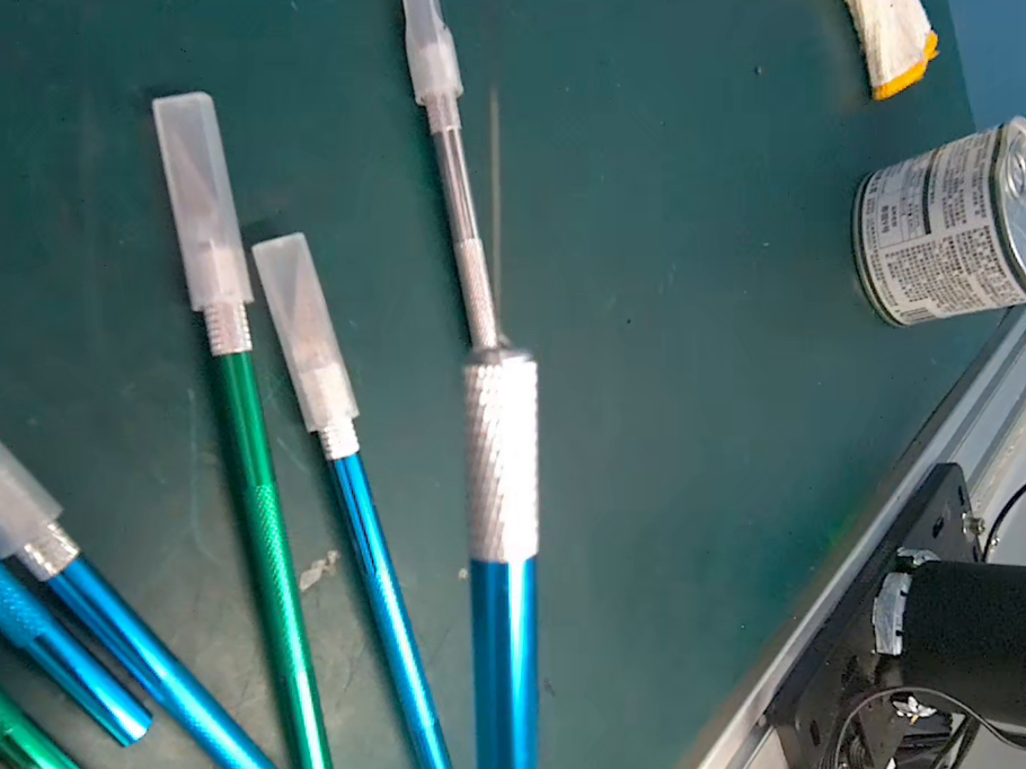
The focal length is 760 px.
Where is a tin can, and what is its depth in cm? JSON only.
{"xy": [963, 212], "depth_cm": 31.6}
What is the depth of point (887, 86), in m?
0.363
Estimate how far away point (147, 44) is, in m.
0.153
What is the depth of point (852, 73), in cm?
35.5
